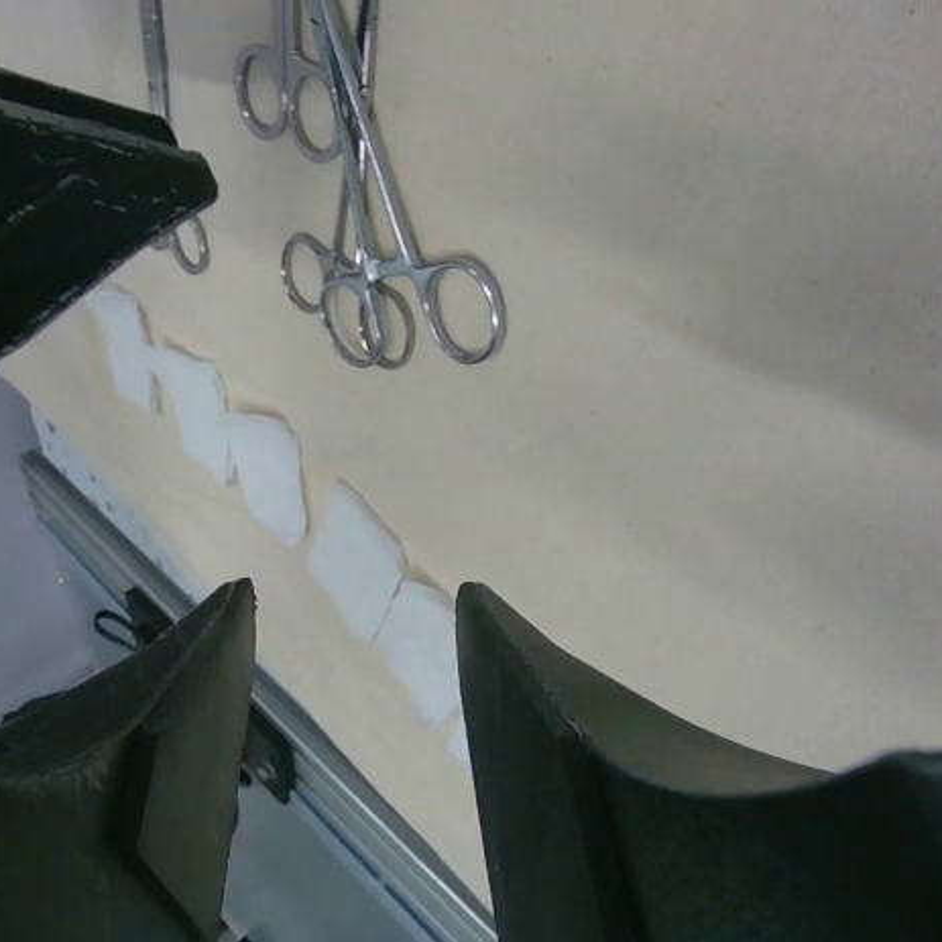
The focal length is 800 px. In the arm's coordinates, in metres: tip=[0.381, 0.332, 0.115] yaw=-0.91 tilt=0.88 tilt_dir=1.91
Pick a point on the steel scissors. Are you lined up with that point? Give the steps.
Steel scissors: at (157, 82)
Spot straight below the gripper: (648, 422)
Error right in the image ≈ -0.216 m
Error up in the image ≈ 0.054 m
Image right, in the arm's axes = (cos(yaw), sin(yaw)) = (cos(-0.91), sin(-0.91)) = (0.614, -0.790)
Image up, in the arm's axes = (-sin(yaw), cos(yaw)) = (0.790, 0.614)
Move = error right × image right + error up × image up = -0.216 × (0.614, -0.790) + 0.054 × (0.790, 0.614) = (-0.090, 0.204) m
Goal = tip + move = (0.381, 0.332) + (-0.090, 0.204) = (0.291, 0.536) m
Distance to move = √((-0.090)² + 0.204²) = 0.223 m
Lined up (within 0.02 m)? 0.223 ≥ 0.02, so no
